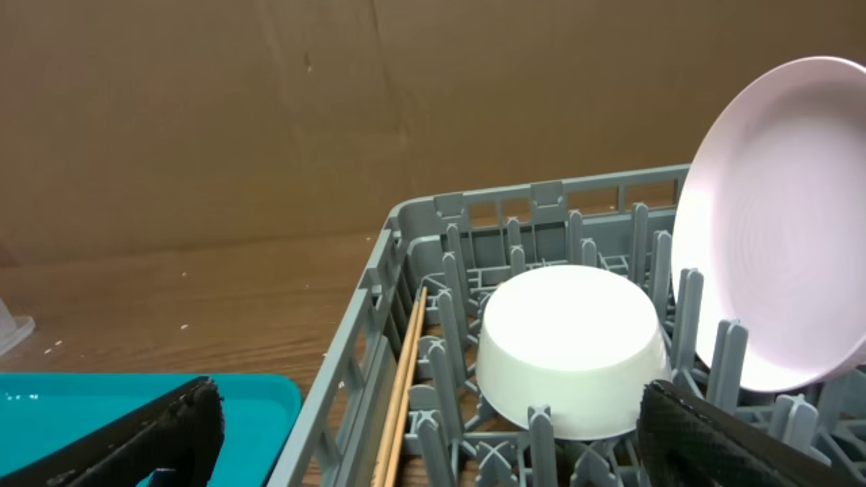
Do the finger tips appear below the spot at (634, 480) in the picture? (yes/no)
No.
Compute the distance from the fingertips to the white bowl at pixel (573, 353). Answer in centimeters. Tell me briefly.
15 cm away.
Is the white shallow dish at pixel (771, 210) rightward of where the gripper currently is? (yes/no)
yes
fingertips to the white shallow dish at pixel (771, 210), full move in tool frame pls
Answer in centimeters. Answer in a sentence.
Using the gripper's own axes, the move from the fingertips to the white shallow dish at pixel (771, 210) is 21 cm right, 2 cm down and 18 cm forward.
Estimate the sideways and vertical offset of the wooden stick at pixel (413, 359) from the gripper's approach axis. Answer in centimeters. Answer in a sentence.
The sideways and vertical offset from the gripper's axis to the wooden stick at pixel (413, 359) is 1 cm left and 16 cm down.
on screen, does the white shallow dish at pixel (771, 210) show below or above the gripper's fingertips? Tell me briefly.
The white shallow dish at pixel (771, 210) appears above the gripper's fingertips in the 2D image.
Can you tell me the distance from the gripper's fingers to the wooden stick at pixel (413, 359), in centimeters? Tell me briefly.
About 26 cm from the wooden stick at pixel (413, 359).
